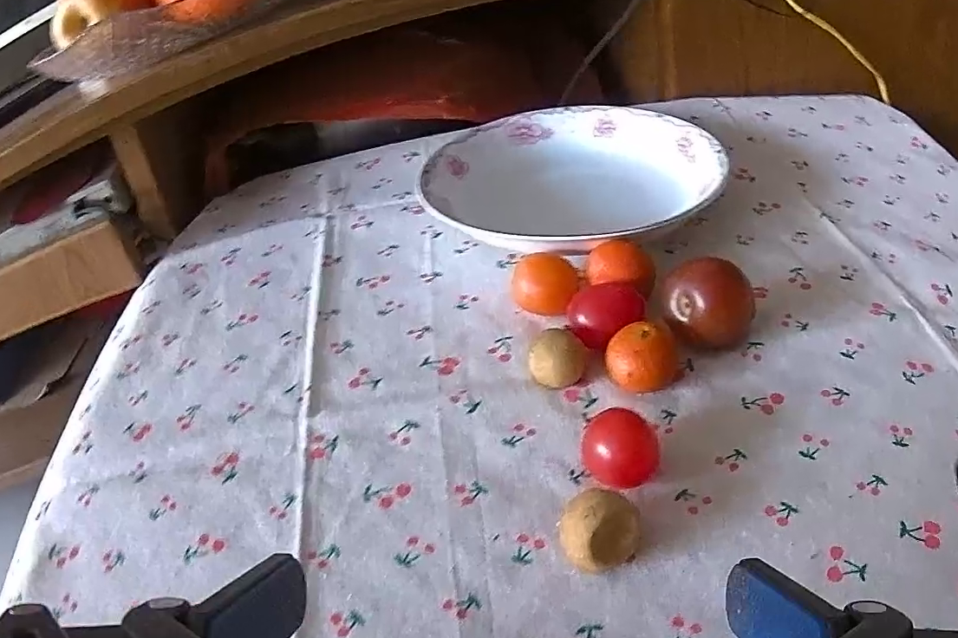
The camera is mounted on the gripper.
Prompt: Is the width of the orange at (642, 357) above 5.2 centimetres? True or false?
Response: false

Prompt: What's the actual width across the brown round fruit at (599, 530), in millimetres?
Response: roughly 27 millimetres

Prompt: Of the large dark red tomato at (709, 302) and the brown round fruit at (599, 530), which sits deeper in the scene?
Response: The large dark red tomato, I'd say.

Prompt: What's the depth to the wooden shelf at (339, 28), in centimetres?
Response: It's 35.3 centimetres away.

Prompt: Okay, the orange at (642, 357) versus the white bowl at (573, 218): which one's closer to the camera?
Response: The orange is closer to the camera.

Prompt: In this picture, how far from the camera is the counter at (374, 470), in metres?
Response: Depth: 0.259 metres.

